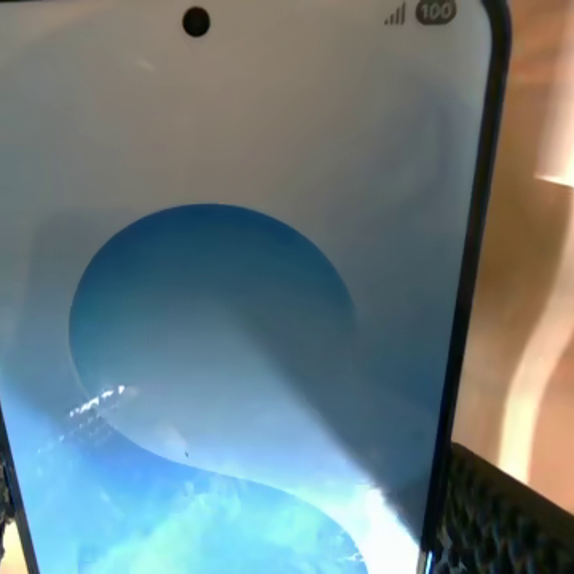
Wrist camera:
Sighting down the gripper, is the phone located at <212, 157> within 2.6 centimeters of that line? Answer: Nope.
